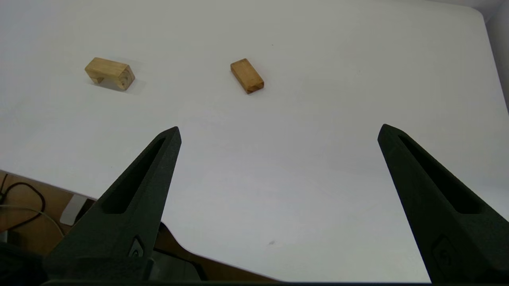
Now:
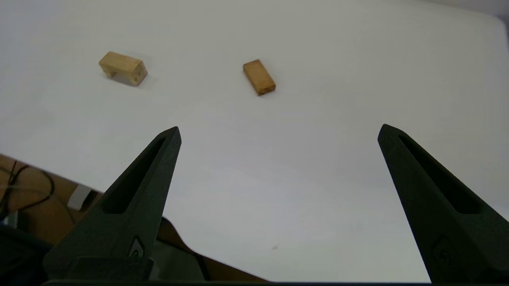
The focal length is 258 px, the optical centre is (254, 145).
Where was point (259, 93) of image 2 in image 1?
[248, 92]
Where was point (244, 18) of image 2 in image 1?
[229, 20]
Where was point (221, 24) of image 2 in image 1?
[207, 27]
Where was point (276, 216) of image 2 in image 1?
[272, 211]
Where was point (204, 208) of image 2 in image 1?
[199, 208]
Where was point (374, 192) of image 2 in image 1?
[368, 182]
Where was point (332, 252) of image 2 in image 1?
[330, 244]
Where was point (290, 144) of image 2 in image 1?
[282, 140]
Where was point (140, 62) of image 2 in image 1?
[126, 67]
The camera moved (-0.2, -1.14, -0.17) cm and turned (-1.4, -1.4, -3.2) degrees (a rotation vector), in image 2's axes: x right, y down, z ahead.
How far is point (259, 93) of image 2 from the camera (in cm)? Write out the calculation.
Match in image 1: (248, 92)
Lens distortion: small
Corrected for the turn = (248, 92) rotated by (1.4, 1.4, 3.2) degrees = (257, 85)
Disparity in y = 85 - 93 = -8 px, too small to triangulate
Depth by eye ≈ 36.6 cm
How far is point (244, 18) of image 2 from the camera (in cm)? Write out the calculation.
Match in image 1: (229, 20)
Lens distortion: small
Corrected for the turn = (229, 20) rotated by (1.4, 1.4, 3.2) degrees = (242, 11)
Disparity in y = 11 - 18 = -7 px, too small to triangulate
Depth by eye ≈ 46.1 cm
